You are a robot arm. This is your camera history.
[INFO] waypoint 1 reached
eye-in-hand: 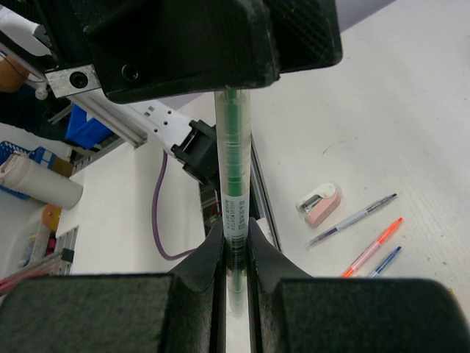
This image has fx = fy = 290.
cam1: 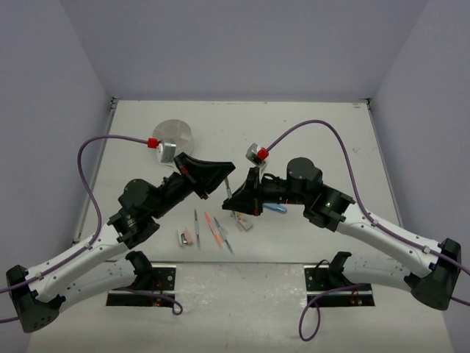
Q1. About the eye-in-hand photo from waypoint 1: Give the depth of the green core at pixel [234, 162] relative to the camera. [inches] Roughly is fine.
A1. 4

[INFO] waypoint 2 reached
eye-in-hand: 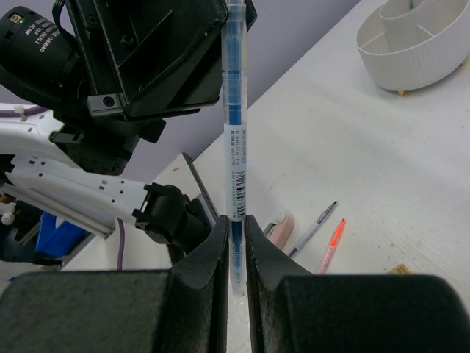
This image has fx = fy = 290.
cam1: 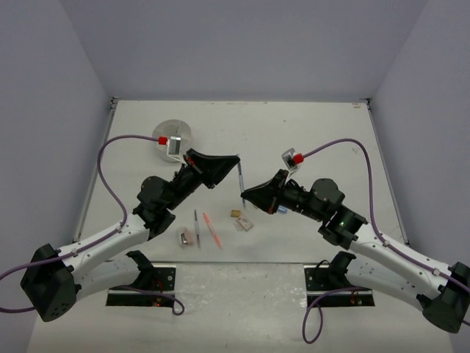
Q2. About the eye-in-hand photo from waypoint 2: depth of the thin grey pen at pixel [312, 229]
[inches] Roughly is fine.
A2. 17

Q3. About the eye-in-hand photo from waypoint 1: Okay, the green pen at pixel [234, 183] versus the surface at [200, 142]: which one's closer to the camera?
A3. green pen at pixel [234, 183]

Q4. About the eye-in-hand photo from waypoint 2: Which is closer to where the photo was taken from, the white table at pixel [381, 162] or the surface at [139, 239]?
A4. white table at pixel [381, 162]

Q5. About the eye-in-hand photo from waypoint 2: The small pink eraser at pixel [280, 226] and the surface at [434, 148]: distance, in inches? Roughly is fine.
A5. 9

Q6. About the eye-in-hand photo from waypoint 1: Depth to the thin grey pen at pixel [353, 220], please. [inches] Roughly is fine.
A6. 16

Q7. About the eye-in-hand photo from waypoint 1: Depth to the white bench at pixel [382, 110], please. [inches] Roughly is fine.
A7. 18

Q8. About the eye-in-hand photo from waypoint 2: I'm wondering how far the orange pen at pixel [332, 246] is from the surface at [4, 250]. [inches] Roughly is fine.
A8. 63

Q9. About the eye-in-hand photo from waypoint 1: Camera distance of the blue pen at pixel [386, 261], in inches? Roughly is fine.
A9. 14

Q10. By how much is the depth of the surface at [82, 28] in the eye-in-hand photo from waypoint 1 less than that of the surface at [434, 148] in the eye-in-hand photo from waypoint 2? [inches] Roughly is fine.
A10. 12

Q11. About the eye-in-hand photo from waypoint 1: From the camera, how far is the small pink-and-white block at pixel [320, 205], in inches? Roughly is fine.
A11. 16

